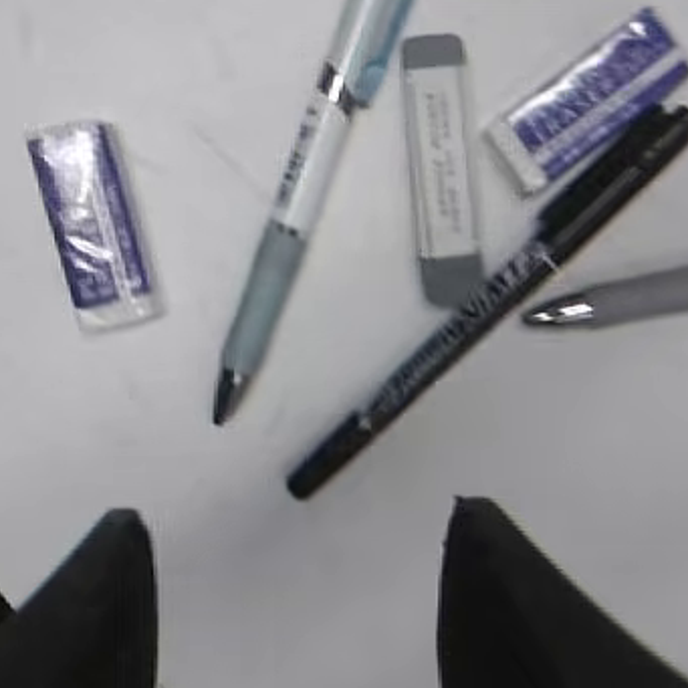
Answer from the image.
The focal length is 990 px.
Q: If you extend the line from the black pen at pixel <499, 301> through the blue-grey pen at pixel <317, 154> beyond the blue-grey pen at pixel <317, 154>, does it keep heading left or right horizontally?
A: Left.
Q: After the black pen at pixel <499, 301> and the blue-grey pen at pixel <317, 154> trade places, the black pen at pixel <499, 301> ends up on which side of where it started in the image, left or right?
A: Left.
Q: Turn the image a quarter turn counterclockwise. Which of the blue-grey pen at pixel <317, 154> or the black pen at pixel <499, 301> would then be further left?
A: The blue-grey pen.
